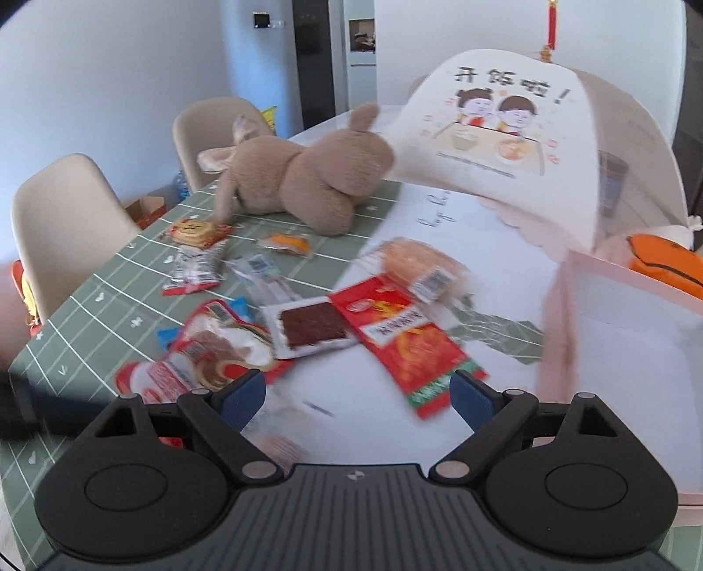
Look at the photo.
The spot at column 368, row 286 sits 29.7 cm from the camera.
The spot at column 174, row 292 has a depth from the camera of 31.6 cm.
From the viewpoint of this photo, the spot at column 135, row 344 is 26.6 cm away.
The 3D distance between the spot at column 135, row 344 and the spot at column 355, row 29 comes to 424.6 cm.
